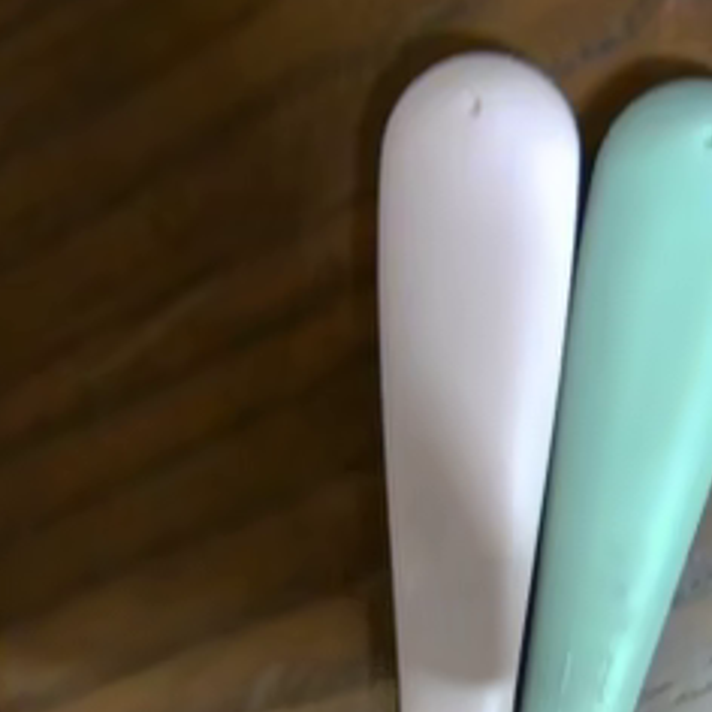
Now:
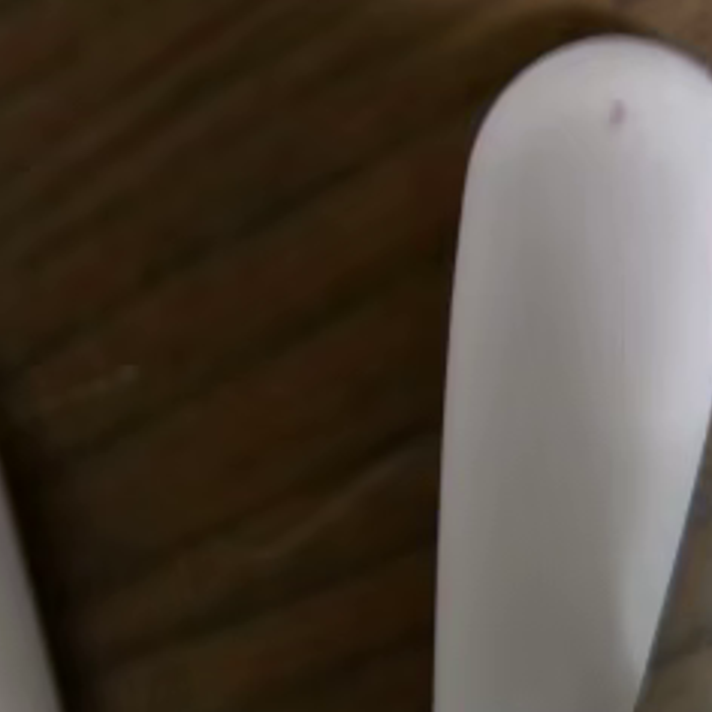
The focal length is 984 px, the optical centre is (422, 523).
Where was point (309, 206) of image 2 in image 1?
[124, 100]
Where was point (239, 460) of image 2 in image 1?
[77, 297]
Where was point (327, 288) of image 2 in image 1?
[140, 162]
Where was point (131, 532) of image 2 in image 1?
out of view
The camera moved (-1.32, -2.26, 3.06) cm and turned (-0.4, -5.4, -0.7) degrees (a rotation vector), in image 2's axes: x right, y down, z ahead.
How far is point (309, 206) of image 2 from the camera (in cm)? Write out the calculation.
In image 1: (124, 100)
Lens distortion: small
Without the rotation = (124, 100) rotated by (0.4, 5.4, 0.7) degrees = (227, 99)
Disparity in y = 99 - 206 = -107 px
Pixels from centre = 99 - 523 = -424 px
Depth = (focal length * move down - pixels from centre * move ahead) / disparity = (984 * (-2.26) - (-424) * 3.06) / (-107) = (-2223.84 - (-1297.44)) / (-107) = -926.4 / (-107) = 8.7 cm
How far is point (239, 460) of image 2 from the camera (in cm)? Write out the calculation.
In image 1: (77, 297)
Lens distortion: small
Without the rotation = (77, 297) rotated by (0.4, 5.4, 0.7) degrees = (180, 293)
Disparity in y = 293 - 460 = -167 px
Pixels from centre = 293 - 523 = -230 px
Depth = (focal length * move down - pixels from centre * move ahead) / disparity = (984 * (-2.26) - (-230) * 3.06) / (-167) = (-2223.84 - (-703.8)) / (-167) = -1520.04 / (-167) = 9.1 cm
